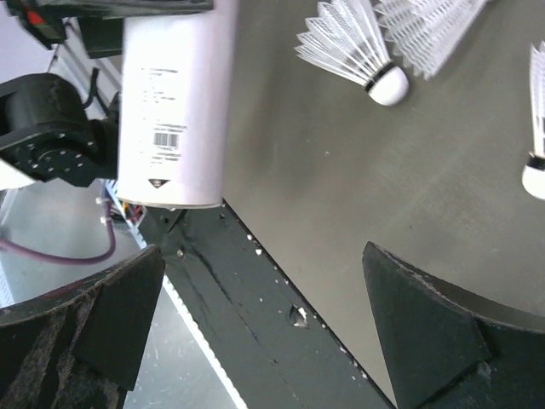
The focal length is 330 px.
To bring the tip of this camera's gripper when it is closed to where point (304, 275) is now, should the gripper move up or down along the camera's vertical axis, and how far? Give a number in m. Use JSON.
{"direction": "down", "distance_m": 0.038}

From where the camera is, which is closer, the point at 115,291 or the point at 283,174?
the point at 115,291

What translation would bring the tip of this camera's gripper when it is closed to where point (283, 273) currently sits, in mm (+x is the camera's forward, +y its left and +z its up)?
(146, -14, -38)

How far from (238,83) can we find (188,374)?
305 mm

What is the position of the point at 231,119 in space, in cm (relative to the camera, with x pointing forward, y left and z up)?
(33.3, 4.1, 8.7)

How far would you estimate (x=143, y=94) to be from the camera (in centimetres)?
18.5

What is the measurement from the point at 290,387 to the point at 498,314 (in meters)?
0.245

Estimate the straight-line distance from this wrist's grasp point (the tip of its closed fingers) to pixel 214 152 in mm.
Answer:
81

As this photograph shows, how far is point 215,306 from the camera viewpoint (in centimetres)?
33.1

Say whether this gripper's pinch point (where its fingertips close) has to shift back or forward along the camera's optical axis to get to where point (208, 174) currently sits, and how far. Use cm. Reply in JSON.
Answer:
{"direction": "forward", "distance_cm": 5.1}

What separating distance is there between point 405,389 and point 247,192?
0.774ft

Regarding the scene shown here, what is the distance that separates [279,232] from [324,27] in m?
0.164

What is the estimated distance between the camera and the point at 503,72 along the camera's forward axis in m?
0.208

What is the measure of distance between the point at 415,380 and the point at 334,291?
0.171m

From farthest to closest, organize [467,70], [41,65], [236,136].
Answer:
[41,65] → [236,136] → [467,70]

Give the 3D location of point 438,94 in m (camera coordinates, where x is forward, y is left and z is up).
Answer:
(0.229, -0.115, 0.078)

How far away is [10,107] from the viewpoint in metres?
0.273

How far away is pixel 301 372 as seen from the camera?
10.93 inches

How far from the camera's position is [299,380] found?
27.9 centimetres

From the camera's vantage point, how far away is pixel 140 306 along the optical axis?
0.120 meters

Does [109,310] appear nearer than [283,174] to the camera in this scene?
Yes

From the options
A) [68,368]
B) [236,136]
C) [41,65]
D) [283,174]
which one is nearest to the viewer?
[68,368]

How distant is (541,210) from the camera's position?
0.643 ft

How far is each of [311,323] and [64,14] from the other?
0.259 meters

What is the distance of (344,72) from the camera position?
237mm

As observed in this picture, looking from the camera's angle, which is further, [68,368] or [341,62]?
[341,62]

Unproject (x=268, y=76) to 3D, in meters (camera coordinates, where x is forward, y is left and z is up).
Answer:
(0.309, 0.003, 0.122)
